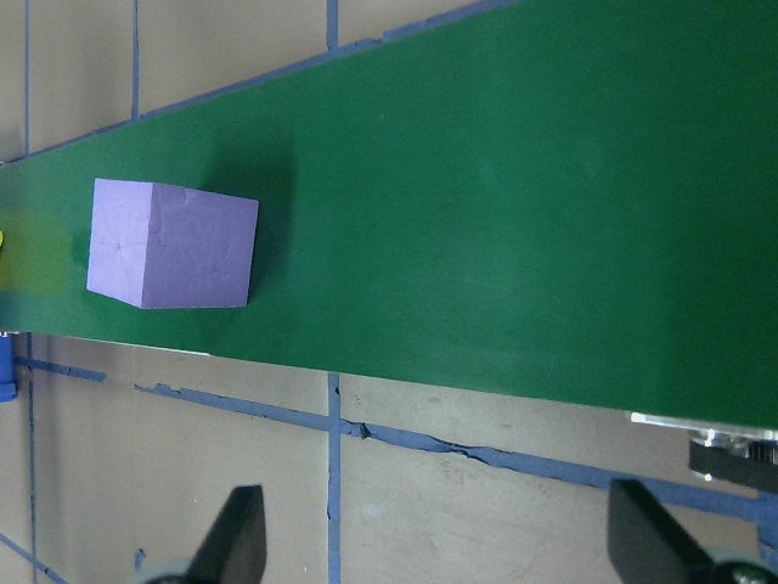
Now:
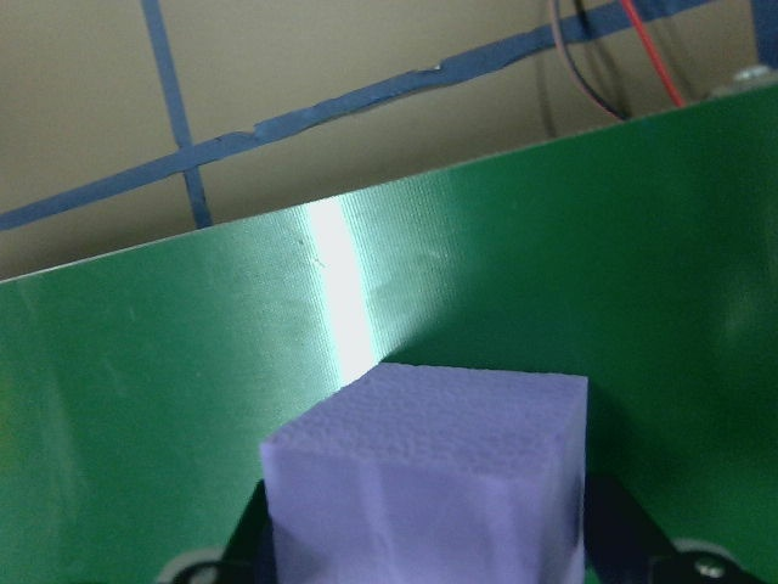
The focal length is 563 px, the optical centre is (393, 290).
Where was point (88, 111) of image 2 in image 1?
[273, 20]
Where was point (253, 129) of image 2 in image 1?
[381, 35]
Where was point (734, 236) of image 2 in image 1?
[661, 57]
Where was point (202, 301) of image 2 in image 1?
[312, 116]
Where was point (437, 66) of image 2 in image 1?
out of view
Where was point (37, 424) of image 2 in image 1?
hidden
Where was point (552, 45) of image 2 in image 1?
out of view
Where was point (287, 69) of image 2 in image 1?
out of view
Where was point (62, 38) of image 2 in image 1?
out of view
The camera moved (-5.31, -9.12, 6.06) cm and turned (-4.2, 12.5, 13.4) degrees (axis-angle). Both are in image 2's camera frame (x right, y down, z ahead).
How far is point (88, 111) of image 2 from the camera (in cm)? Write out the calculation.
Same point in image 1: (273, 20)
Lens distortion: small
Corrected for the turn = (273, 20) rotated by (4.2, -12.5, -13.4) degrees = (54, -4)
Disparity in y = -4 − 111 = -115 px
Pixels from centre = -4 − 290 = -294 px
Depth = (focal length × move down − pixels from centre × move ahead) ÷ disparity = (563 × (-9.12) − (-294) × 6.06) ÷ (-115) = (-5134.56 − (-1781.64)) ÷ (-115) = -3352.92 ÷ (-115) = 29.2 cm
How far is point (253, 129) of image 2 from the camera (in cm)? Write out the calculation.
Same point in image 1: (381, 35)
Lens distortion: small
Corrected for the turn = (381, 35) rotated by (4.2, -12.5, -13.4) degrees = (184, -3)
Disparity in y = -3 − 129 = -132 px
Pixels from centre = -3 − 290 = -293 px
Depth = (focal length × move down − pixels from centre × move ahead) ÷ disparity = (563 × (-9.12) − (-293) × 6.06) ÷ (-132) = (-5134.56 − (-1775.58)) ÷ (-132) = -3358.98 ÷ (-132) = 25.4 cm
